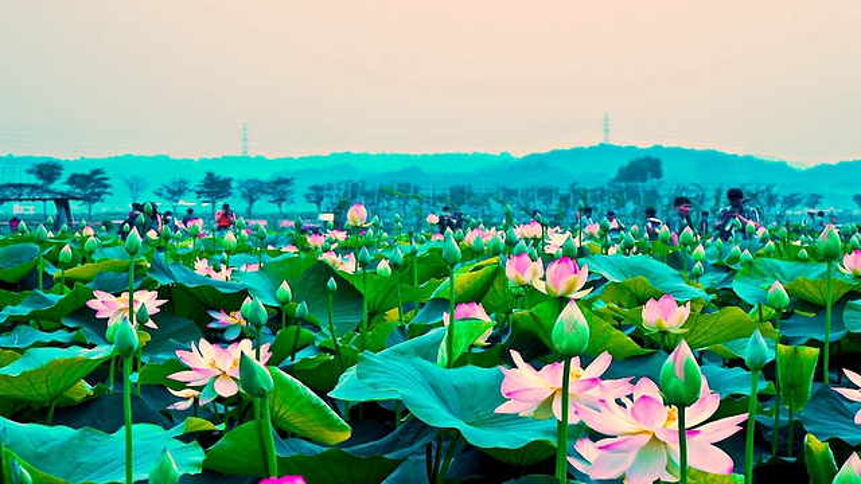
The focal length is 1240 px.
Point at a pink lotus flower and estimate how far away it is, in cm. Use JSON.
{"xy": [549, 387], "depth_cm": 204.0}
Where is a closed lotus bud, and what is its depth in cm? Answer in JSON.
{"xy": [681, 377], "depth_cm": 180.1}
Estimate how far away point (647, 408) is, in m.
1.840
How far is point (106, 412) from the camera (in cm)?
259.2
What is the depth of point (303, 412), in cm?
230.4
